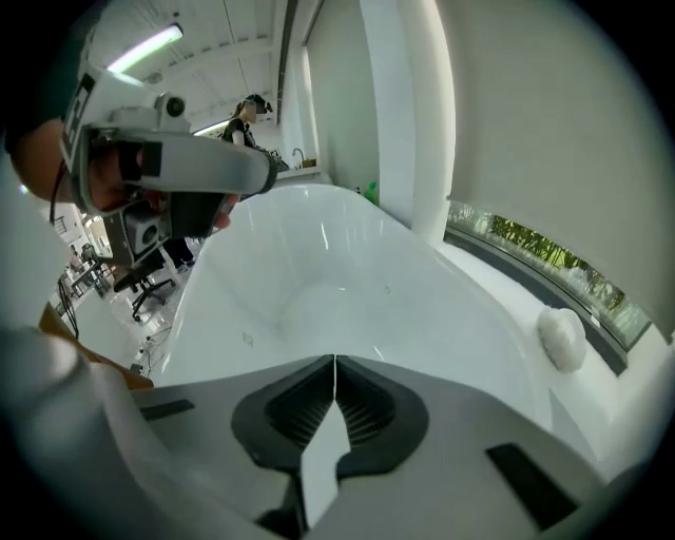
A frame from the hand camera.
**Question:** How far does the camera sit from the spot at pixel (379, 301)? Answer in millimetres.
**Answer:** The camera is 611 mm from the spot at pixel (379, 301).

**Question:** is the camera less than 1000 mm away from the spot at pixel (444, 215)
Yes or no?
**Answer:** yes

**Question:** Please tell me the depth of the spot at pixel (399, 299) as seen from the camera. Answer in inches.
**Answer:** Approximately 19.0 in.

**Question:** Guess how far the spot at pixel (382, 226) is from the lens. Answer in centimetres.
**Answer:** It's roughly 50.9 cm from the lens.

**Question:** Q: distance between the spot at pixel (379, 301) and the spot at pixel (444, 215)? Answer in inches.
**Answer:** They're about 16.5 in apart.

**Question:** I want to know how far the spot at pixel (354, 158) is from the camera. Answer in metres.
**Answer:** Approximately 0.946 m.

